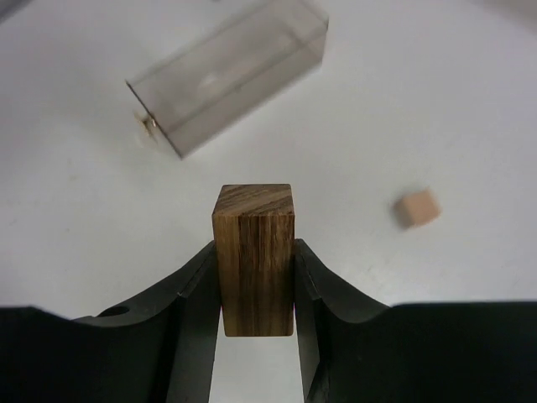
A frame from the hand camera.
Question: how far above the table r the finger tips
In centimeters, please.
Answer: about 19.9 centimeters

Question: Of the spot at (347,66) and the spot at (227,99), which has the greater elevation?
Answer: the spot at (227,99)

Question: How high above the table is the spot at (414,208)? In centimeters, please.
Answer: about 2.9 centimeters

